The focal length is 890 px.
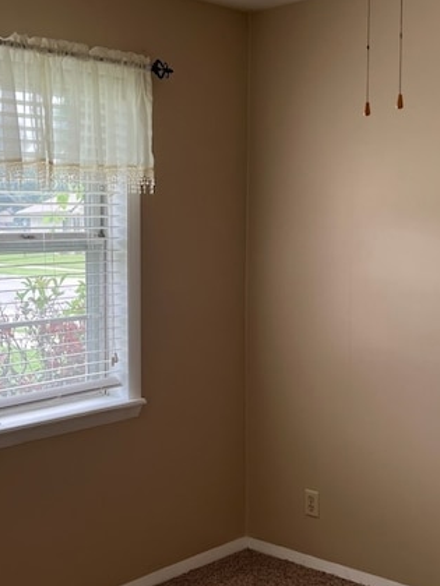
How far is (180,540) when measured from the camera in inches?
152

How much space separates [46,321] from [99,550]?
37.1 inches

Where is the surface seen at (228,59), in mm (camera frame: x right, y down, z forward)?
(35, -1038, 3953)

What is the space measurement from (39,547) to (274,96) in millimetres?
2153

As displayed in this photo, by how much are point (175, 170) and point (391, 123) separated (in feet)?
2.92

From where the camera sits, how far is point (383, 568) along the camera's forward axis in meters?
3.77

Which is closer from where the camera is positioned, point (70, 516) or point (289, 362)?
point (70, 516)

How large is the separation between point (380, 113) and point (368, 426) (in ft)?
4.21

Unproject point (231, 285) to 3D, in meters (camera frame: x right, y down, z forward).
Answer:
(0.05, -0.04, 4.06)

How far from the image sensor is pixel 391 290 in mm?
3675

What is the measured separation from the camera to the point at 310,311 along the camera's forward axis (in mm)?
3929

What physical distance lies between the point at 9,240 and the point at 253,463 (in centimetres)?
170

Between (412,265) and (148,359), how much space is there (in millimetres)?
1119

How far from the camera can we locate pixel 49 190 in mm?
3243

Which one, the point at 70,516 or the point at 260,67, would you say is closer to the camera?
the point at 70,516

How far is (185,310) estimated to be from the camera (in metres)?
3.81

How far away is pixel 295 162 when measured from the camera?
3.94 metres

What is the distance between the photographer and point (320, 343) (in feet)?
12.8

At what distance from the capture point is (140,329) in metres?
3.61

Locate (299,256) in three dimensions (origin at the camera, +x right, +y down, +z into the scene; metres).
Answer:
(0.34, -0.16, 3.95)
